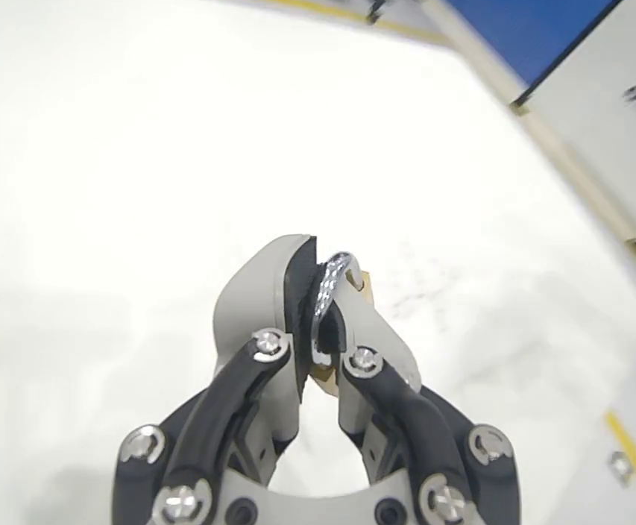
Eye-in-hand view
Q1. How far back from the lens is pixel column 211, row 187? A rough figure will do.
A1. Roughly 27 cm.

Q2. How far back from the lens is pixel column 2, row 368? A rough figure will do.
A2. Roughly 16 cm.

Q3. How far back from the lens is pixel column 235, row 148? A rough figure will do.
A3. Roughly 30 cm.

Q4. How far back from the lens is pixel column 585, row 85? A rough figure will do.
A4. Roughly 268 cm.

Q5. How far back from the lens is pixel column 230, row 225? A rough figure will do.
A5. Roughly 26 cm.

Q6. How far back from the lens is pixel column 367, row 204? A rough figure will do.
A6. Roughly 34 cm.

